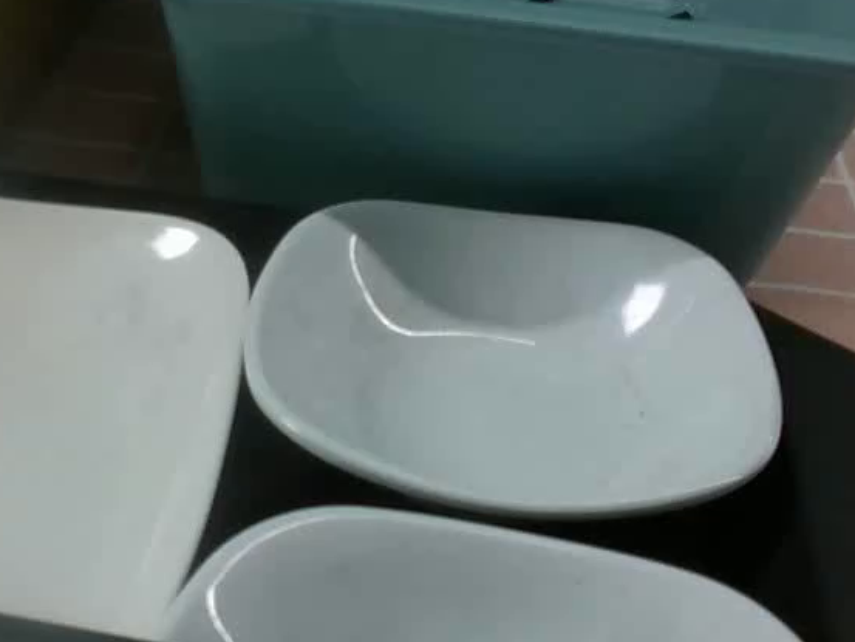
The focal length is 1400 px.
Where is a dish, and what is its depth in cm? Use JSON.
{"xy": [509, 361], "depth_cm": 39.0}
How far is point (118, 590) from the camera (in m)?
0.304
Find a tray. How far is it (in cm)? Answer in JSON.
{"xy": [812, 539], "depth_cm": 31.7}
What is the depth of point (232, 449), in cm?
34.5
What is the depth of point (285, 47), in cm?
37.3
